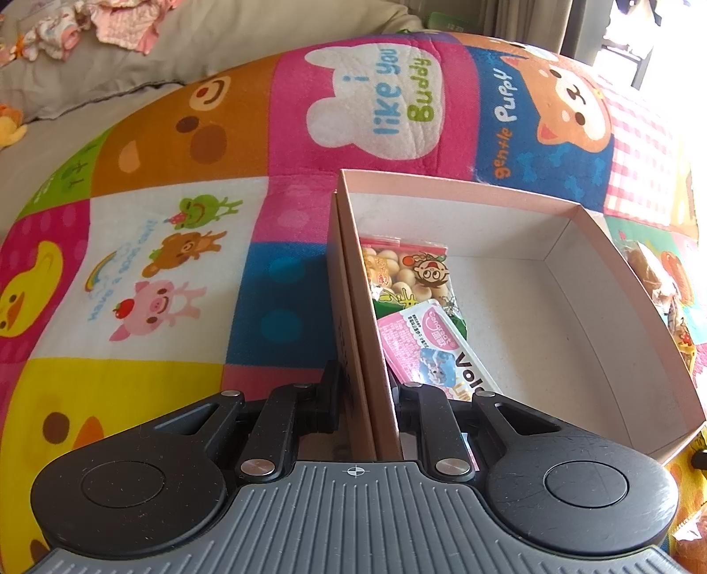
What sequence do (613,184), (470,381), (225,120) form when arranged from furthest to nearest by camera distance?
(613,184) > (225,120) > (470,381)

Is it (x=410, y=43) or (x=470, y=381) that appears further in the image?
(x=410, y=43)

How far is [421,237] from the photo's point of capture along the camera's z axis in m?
0.220

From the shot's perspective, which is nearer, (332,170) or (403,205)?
(403,205)

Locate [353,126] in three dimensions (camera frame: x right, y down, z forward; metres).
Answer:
(-0.002, -0.149, 0.273)

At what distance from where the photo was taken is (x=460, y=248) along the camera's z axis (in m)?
0.232

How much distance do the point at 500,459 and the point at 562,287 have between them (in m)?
0.226

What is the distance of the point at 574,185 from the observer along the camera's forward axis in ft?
1.009

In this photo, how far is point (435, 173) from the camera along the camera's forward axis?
297 millimetres

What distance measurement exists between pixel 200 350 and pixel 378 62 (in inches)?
11.43

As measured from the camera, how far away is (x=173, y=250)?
0.231 metres

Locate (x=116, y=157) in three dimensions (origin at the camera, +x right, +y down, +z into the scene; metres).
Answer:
(-0.242, -0.136, 0.250)

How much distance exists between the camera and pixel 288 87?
0.841ft

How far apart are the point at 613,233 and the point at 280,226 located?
385mm

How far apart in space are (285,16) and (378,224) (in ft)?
2.628

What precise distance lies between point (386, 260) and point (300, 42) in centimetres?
79.0

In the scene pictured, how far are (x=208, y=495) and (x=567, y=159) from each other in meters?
0.406

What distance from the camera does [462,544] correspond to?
0.039 meters

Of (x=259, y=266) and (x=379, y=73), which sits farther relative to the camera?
(x=379, y=73)

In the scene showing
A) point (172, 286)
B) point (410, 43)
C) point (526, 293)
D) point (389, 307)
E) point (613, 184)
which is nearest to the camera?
point (389, 307)

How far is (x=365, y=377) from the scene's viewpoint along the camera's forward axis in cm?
10.3

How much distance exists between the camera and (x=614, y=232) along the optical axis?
0.318 metres

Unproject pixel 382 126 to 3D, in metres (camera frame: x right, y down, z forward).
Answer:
(0.025, -0.151, 0.275)
